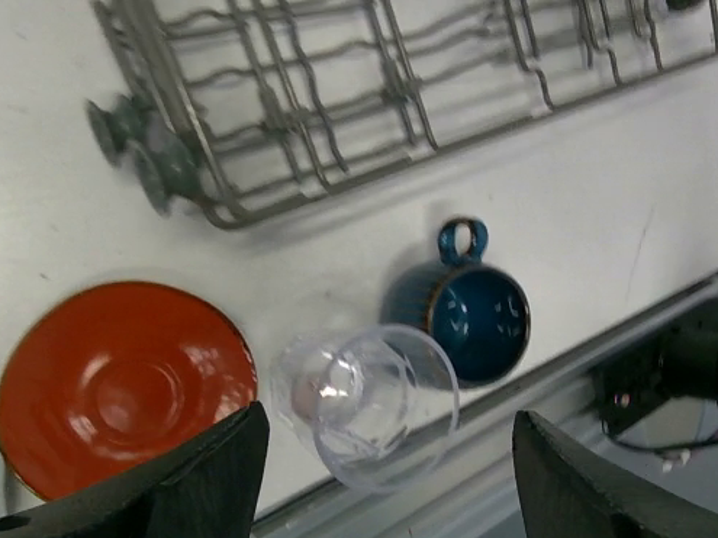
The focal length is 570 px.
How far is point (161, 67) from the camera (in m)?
0.29
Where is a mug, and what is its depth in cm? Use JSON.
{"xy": [463, 300], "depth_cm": 37.7}
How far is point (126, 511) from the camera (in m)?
0.08
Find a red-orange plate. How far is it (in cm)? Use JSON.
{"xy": [131, 369], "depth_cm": 28.6}
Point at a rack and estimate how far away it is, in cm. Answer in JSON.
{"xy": [266, 108], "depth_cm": 31.7}
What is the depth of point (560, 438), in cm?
12.0
